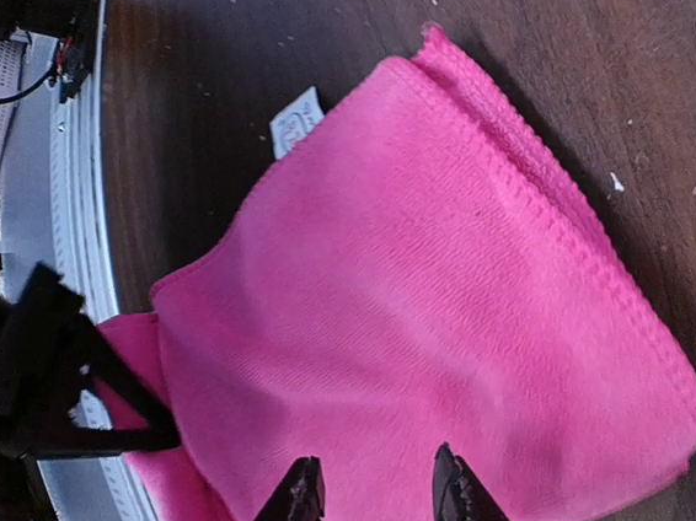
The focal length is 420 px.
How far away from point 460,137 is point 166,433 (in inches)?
7.22

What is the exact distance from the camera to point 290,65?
162mm

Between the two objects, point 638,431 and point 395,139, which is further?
point 395,139

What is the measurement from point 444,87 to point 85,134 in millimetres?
315

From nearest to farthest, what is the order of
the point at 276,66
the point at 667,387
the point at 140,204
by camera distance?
the point at 667,387 < the point at 276,66 < the point at 140,204

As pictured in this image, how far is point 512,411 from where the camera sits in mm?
106

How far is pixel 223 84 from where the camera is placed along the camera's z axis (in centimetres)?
18.7

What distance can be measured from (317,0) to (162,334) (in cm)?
16.9

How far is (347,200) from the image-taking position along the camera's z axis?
0.135 meters

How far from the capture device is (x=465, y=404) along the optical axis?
0.115m

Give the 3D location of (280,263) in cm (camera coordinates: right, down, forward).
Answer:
(-2.5, 0.1, 15.2)

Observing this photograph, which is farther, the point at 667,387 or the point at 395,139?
the point at 395,139

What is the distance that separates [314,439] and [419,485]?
42 millimetres

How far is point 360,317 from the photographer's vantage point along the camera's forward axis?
0.436ft

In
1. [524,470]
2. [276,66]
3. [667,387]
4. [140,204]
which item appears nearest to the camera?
[667,387]

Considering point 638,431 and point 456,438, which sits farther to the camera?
point 456,438

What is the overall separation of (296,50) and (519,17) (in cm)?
9.2

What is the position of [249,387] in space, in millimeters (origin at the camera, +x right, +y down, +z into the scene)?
(-39, 50, 157)

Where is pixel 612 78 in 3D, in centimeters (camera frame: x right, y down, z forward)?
(7.6, -5.3, 9.5)

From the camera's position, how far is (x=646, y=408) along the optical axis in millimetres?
81

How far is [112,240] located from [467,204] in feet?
0.811

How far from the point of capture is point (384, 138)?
12.6cm

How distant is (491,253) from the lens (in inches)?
4.31
